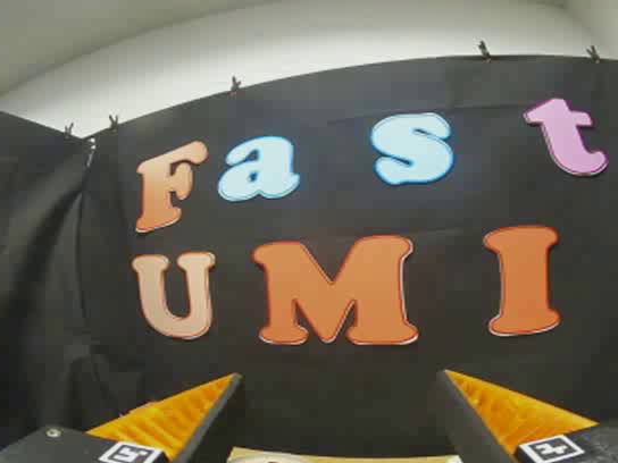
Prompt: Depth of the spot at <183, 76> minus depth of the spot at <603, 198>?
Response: 681 mm

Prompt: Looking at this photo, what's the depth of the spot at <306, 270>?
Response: 767 mm

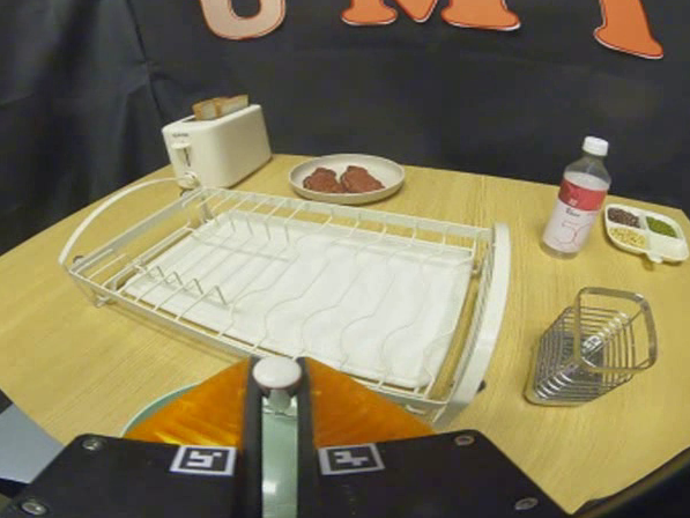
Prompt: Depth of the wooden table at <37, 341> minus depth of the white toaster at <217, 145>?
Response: -240 mm

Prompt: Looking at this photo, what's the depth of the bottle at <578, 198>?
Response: 383 mm

